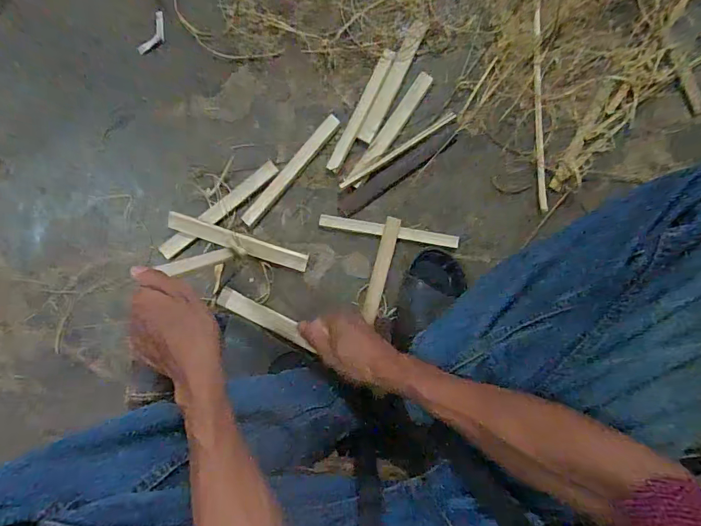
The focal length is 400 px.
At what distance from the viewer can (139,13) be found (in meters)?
0.644

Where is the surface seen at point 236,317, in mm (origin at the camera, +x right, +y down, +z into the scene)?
(-174, 83, 605)

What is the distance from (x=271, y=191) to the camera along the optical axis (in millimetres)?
632

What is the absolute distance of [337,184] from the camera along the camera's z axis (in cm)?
63.7

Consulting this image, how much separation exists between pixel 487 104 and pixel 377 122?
0.183 m

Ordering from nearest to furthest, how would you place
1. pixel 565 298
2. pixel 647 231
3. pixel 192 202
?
pixel 647 231 < pixel 565 298 < pixel 192 202

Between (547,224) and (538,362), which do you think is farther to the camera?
(547,224)

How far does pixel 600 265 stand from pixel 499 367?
143 millimetres

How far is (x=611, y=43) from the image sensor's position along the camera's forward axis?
0.647 meters

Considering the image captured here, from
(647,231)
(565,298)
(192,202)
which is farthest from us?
(192,202)

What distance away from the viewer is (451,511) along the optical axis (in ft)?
1.168

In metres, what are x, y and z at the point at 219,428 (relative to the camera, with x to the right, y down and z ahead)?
(-0.111, 0.141, 0.339)

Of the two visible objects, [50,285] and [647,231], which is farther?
[50,285]

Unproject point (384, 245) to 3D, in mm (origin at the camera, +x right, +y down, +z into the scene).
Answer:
(54, -28, 629)

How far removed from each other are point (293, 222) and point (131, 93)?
335mm

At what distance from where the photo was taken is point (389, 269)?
627 millimetres

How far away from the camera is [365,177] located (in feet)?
2.088

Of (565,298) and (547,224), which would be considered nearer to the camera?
(565,298)

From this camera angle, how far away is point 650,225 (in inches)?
13.64

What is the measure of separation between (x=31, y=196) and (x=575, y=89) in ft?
2.927

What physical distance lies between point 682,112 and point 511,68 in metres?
0.288

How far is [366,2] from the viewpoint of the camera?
65.0cm

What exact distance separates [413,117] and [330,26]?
8.00 inches
